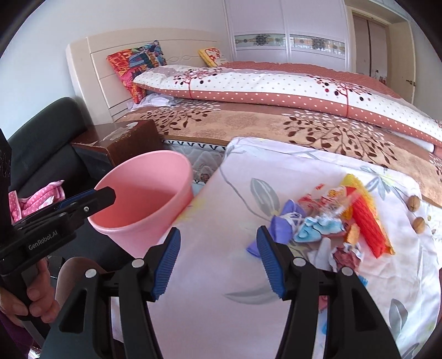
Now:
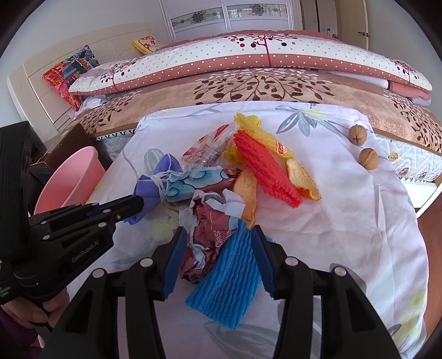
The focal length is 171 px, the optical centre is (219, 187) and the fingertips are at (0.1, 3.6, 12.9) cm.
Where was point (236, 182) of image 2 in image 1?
[348, 234]
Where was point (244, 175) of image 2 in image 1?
[352, 229]
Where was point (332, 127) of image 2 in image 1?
[398, 194]
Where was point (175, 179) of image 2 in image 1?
[310, 224]
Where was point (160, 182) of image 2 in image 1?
[292, 222]
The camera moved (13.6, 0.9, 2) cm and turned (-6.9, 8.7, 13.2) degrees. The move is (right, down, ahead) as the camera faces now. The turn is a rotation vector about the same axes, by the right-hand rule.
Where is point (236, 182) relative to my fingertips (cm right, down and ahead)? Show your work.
In image 1: (348, 234)
Lens distortion: too large to triangulate
Estimated depth ≈ 18.4 cm
Right of the camera = (x - centre x) × depth / focal length = (236 - 219) × 18.4 / 171 = 1.8 cm
Down from the camera = (y - centre y) × depth / focal length = (182 - 187) × 18.4 / 171 = -0.5 cm
Offset = (right, down, depth) - fingertips = (1.8, -0.5, 18.4) - (0.1, 3.6, 12.9) = (1.7, -4.1, 5.5) cm
Is that point where the fingertips would close? no
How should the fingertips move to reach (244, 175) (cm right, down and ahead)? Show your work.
In image 1: (352, 229)
Lens distortion: too large to triangulate
Estimated depth ≈ 18.6 cm
Right of the camera = (x - centre x) × depth / focal length = (244 - 219) × 18.6 / 171 = 2.7 cm
Down from the camera = (y - centre y) × depth / focal length = (175 - 187) × 18.6 / 171 = -1.3 cm
Offset = (right, down, depth) - fingertips = (2.7, -1.3, 18.6) - (0.1, 3.6, 12.9) = (2.6, -4.9, 5.7) cm
Is that point where the fingertips would close? no
